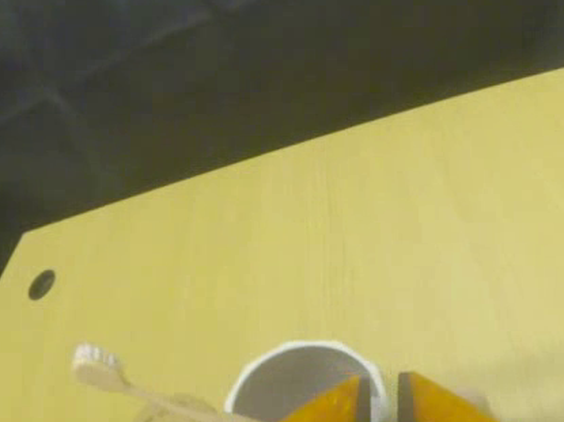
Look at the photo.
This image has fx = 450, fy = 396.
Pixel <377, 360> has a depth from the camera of 281mm.
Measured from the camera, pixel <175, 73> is 528mm away.
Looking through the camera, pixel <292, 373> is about 209mm away.
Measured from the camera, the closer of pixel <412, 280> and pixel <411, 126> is pixel <412, 280>.
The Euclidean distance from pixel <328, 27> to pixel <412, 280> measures 343mm.
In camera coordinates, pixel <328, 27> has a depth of 468mm.
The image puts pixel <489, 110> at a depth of 428mm.
